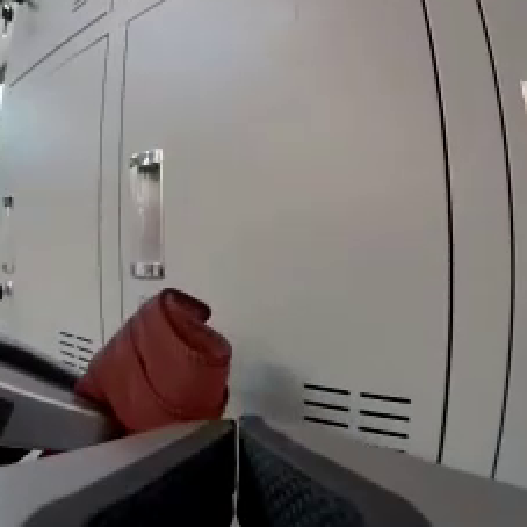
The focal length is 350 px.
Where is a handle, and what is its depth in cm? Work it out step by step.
Location: (147, 168)
Endpoints: (146, 152), (146, 277)
Size in pixels = 277 - 152 = 125 px
True size ~ 10.6 cm
Depth = focal length * true size / size in pixels = 350 * 10.6 / 125 = 29.7 cm
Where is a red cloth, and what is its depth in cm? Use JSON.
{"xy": [161, 374], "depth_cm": 14.0}
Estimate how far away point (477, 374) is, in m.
0.159
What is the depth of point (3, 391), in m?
0.133
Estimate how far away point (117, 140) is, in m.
0.306
